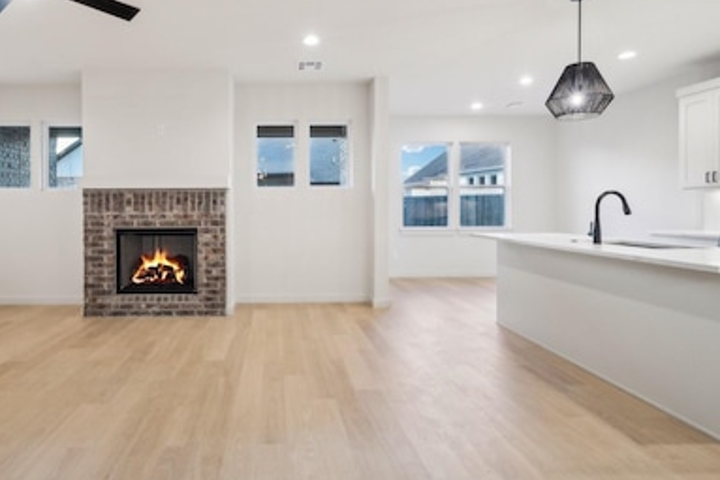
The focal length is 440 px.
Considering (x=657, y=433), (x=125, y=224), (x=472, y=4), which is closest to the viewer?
(x=657, y=433)

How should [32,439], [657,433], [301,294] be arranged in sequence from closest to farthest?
[32,439] < [657,433] < [301,294]

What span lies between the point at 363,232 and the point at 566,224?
3925mm

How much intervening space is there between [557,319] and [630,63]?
328 centimetres

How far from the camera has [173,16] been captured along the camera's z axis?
10.8 feet

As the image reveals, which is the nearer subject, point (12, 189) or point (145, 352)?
point (145, 352)

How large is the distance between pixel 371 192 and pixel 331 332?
2.03 m

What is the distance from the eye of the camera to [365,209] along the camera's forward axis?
5876mm

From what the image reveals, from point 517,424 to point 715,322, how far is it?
44.2 inches

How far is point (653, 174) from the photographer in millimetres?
6522

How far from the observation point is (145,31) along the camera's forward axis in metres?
3.54

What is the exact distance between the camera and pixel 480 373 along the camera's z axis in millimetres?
3457

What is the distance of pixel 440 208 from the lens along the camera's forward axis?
8.02m

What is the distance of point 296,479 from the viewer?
6.55 feet

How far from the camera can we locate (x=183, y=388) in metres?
2.85

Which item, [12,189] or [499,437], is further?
[12,189]

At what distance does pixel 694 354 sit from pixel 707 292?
359mm

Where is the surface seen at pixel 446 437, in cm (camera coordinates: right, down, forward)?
(40, 101, 248)

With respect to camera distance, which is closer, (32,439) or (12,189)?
(32,439)

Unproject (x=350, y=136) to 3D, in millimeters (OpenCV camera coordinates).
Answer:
(-191, -1373, 5777)

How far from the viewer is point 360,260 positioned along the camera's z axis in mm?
5906

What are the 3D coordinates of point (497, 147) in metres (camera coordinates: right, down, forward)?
(2.24, -1.63, 8.10)

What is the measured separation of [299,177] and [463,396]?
140 inches
